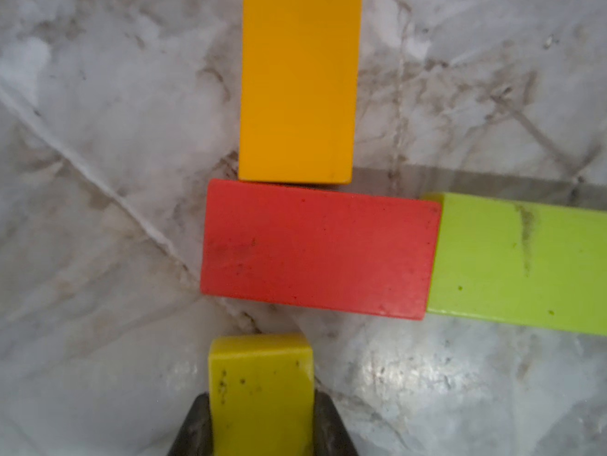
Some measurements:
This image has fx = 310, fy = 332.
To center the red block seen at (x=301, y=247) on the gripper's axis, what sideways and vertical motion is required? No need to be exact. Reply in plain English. The in-plane displacement from the gripper axis to the red block seen at (x=301, y=247) amounts to 1 centimeter right and 5 centimeters up.
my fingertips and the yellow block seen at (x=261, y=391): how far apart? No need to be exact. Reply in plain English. Distance from the claw tips to the yellow block seen at (x=261, y=391) is estimated at 2 centimeters.
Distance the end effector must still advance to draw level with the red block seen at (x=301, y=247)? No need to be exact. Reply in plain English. Along where the gripper points, the separation between its tips and the red block seen at (x=301, y=247) is 1 centimeter.
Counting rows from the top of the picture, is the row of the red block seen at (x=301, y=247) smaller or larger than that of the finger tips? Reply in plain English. The row number is smaller for the red block seen at (x=301, y=247).
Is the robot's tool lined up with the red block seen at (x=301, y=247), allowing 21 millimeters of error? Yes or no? no
